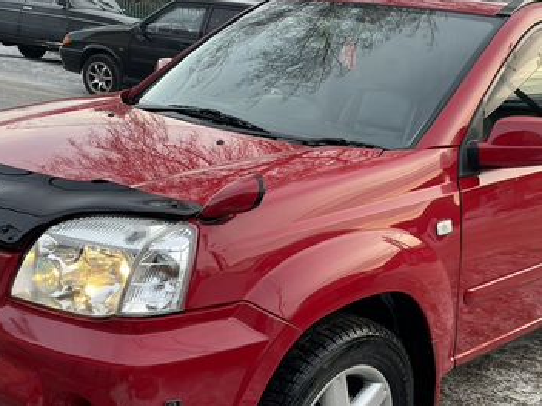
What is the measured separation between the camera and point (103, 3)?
18.1m

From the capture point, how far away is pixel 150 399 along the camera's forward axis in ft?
7.42

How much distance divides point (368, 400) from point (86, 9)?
15.8 metres

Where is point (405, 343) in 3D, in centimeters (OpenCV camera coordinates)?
(50, 52, 309)

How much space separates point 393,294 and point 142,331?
0.99 m

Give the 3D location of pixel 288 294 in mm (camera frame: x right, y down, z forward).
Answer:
(53, 268, 2461)

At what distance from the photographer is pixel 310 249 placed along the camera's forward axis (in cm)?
255

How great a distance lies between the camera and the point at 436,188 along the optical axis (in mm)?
2987

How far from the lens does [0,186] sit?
265cm

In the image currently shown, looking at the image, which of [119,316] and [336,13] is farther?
[336,13]

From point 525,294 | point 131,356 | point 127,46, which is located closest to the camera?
point 131,356

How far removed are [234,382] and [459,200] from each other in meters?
1.17

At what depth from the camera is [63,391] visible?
2336 millimetres

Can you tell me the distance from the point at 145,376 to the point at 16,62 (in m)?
16.6

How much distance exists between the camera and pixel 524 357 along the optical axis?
4.48 m

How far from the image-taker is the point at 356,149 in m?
3.03

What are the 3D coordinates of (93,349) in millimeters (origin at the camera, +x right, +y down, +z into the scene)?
(-472, 392, 2276)

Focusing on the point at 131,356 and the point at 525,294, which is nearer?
the point at 131,356

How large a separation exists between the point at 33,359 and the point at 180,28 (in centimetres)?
1111

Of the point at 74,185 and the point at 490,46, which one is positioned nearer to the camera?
the point at 74,185

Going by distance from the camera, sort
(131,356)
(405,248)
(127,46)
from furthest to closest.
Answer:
1. (127,46)
2. (405,248)
3. (131,356)

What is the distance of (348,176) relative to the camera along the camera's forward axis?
9.08 ft

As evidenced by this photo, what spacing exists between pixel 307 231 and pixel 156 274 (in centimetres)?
49
